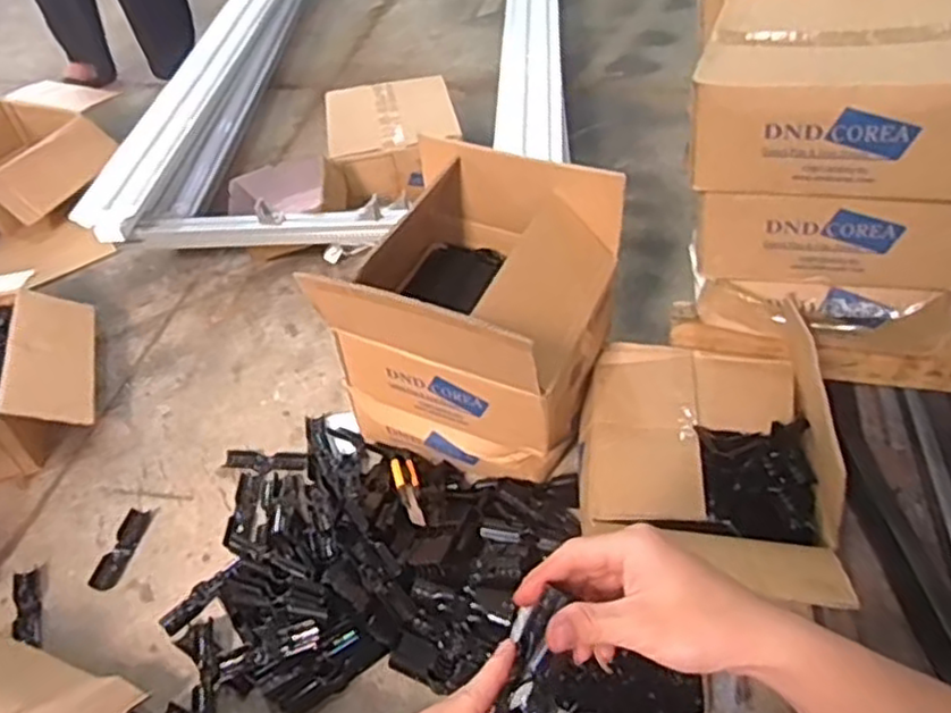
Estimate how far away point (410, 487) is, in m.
1.090
